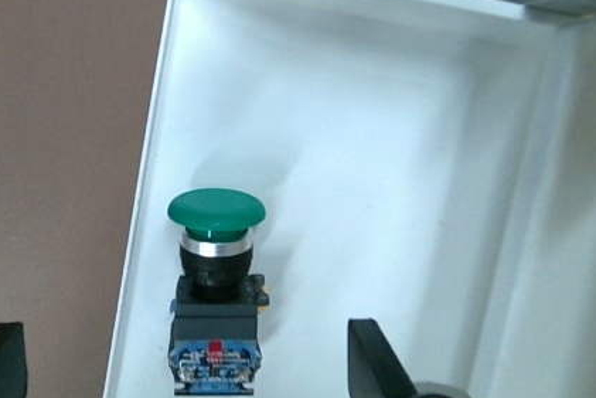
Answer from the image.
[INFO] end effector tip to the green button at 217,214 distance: 5.7 cm.
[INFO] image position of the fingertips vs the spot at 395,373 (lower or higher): Higher.
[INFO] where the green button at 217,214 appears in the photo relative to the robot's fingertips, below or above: Above.
